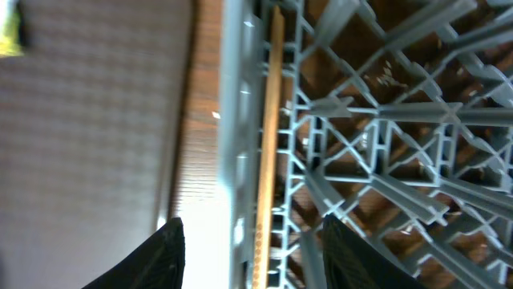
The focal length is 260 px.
Is the arm lined up on the thin wooden stick located at (273, 88), give or take 1.9 centimetres?
A. No B. Yes
A. No
Depth reading at the thin wooden stick located at (273, 88)?
A. 30.0 centimetres B. 19.9 centimetres C. 45.3 centimetres
B. 19.9 centimetres
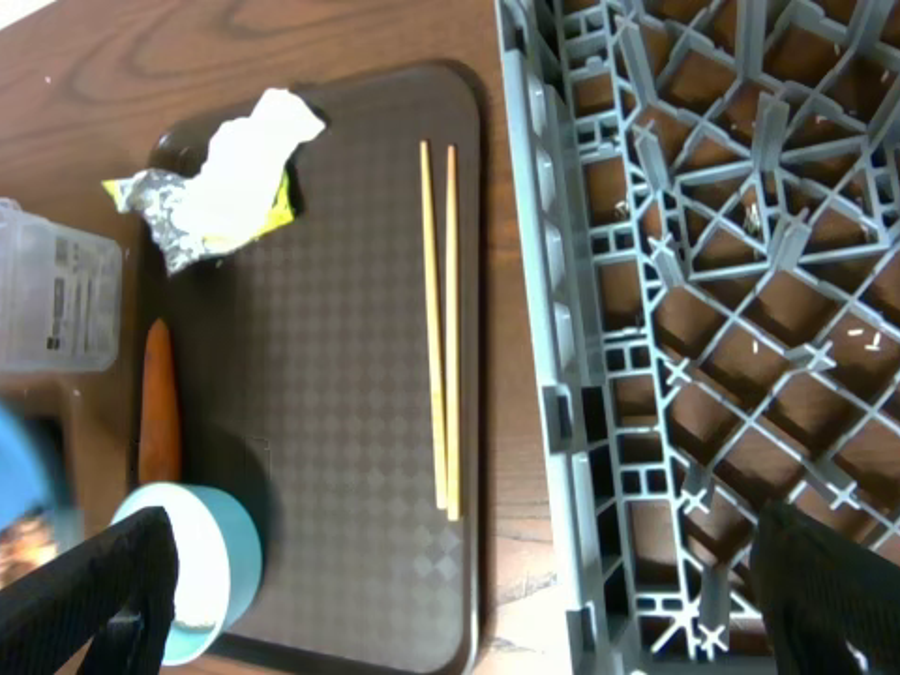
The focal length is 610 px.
Is the arm lined up on the chopstick located at (426, 171), give or take 1 centimetre?
A. Yes B. No
B. No
Depth reading at the dark brown serving tray located at (293, 315)?
A. 122.4 centimetres B. 73.9 centimetres C. 202.9 centimetres D. 44.6 centimetres
D. 44.6 centimetres
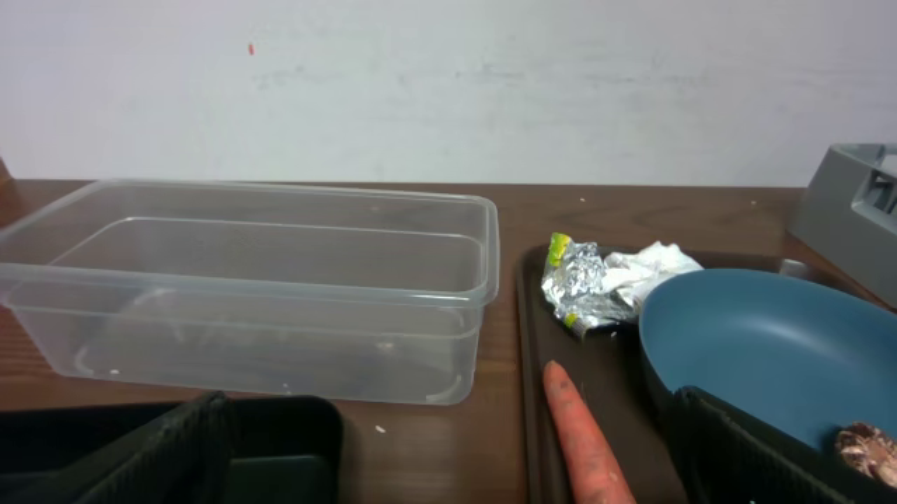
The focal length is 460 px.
Depth reading at the shallow black tray located at (599, 359)?
A. 19.2 centimetres B. 34.0 centimetres
B. 34.0 centimetres
